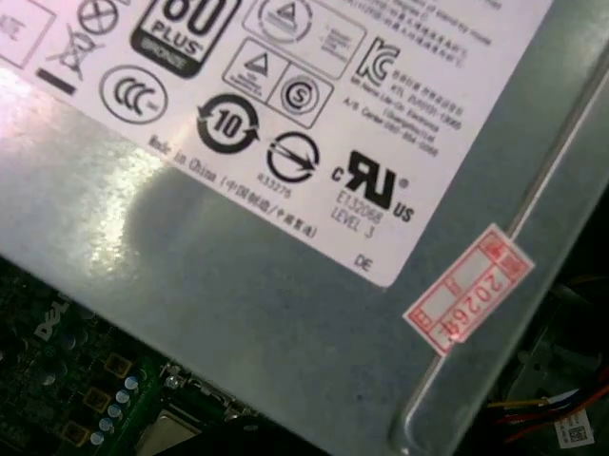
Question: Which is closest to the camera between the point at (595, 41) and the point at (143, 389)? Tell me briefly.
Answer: Looks like the point at (595, 41).

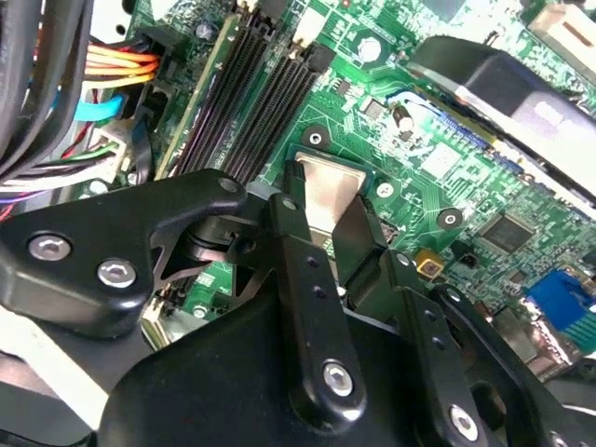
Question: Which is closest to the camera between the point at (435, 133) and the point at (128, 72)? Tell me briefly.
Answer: Looks like the point at (128, 72).

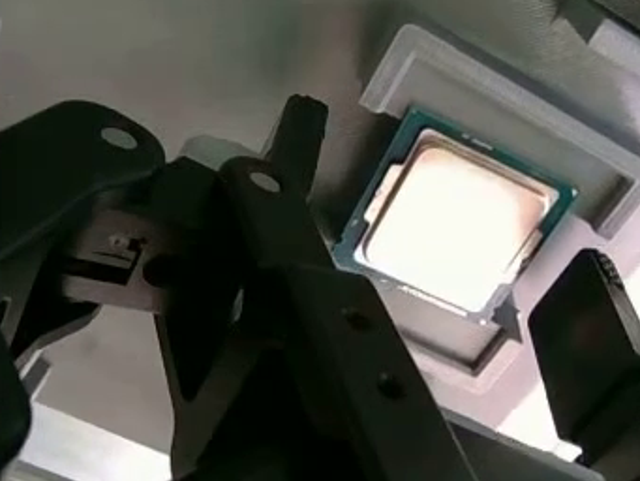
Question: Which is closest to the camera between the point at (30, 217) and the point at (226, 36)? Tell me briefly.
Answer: Looks like the point at (30, 217).

